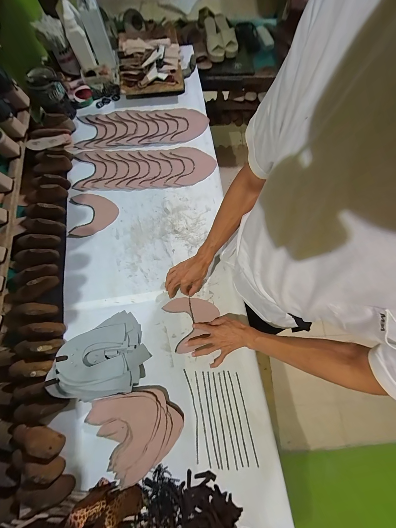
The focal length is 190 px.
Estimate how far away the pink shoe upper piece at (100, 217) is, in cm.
69.3
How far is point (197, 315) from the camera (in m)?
0.615
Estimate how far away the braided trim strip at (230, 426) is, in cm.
55.5
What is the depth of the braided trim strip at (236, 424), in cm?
55.5
